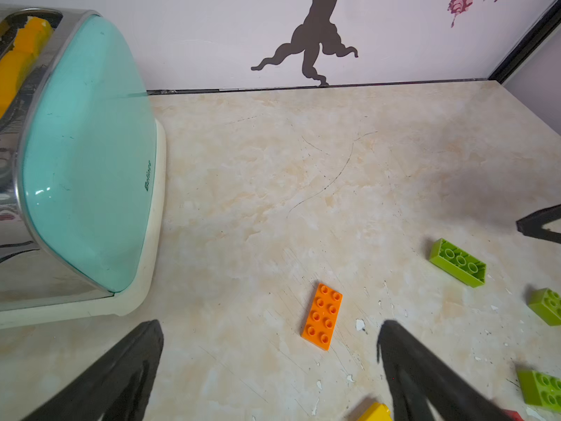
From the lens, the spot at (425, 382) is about 8cm away.
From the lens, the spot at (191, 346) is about 26cm away.
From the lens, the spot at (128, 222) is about 23cm away.
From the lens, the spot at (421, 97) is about 58cm away.
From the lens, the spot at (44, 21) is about 18cm away.
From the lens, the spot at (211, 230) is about 32cm away.
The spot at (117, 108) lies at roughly 22cm from the camera.
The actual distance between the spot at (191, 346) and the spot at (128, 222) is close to 14cm.
